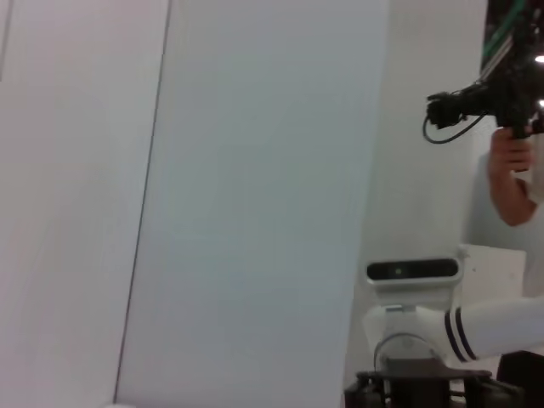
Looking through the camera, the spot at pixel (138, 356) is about 0.883 metres away.
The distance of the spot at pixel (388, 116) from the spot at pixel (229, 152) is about 0.969 metres.
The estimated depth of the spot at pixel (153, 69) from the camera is 0.885 metres.
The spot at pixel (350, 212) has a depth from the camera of 0.871 metres.
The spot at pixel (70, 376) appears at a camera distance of 0.744 metres.
